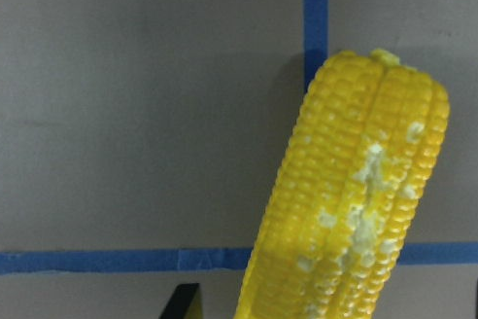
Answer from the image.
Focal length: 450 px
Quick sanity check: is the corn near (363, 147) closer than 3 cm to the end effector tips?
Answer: no
